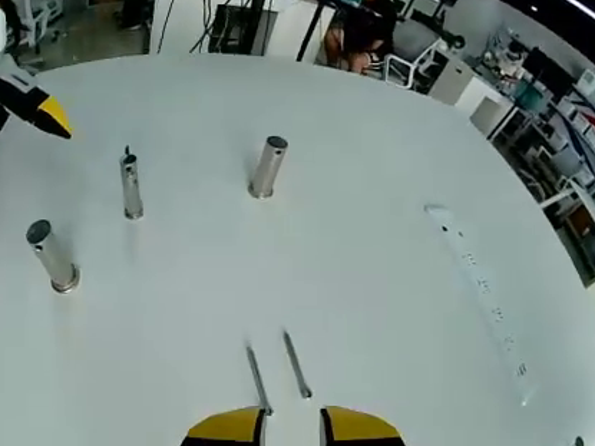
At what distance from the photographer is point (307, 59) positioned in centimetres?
198.1

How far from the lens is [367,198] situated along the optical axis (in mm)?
362

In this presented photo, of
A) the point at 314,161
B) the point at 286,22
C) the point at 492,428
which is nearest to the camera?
the point at 492,428

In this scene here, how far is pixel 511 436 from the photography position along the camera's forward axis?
0.216 meters

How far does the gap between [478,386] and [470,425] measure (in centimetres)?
4.5

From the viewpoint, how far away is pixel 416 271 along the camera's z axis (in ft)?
1.026

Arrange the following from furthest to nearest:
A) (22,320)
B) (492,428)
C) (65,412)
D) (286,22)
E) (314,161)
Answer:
(286,22), (314,161), (492,428), (22,320), (65,412)

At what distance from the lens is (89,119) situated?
31.1 centimetres

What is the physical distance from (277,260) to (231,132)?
19.0 centimetres

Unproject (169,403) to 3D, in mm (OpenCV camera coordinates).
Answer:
(-83, 116, 159)

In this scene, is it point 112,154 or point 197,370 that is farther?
point 112,154

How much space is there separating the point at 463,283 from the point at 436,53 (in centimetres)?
372.5

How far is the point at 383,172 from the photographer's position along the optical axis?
416 mm

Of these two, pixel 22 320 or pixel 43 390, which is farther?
pixel 22 320

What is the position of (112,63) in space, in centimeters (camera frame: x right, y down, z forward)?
(-32.4, -31.1, 42.5)

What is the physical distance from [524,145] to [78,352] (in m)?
5.478

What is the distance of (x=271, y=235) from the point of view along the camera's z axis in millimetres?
277

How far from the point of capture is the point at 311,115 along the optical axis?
1.499 feet

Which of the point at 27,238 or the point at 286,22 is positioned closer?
the point at 27,238

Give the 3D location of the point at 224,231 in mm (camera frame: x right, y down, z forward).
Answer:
(-64, 7, 263)

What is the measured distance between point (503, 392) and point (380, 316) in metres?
0.196

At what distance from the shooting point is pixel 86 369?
151mm

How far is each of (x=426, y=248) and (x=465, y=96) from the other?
11.117 feet
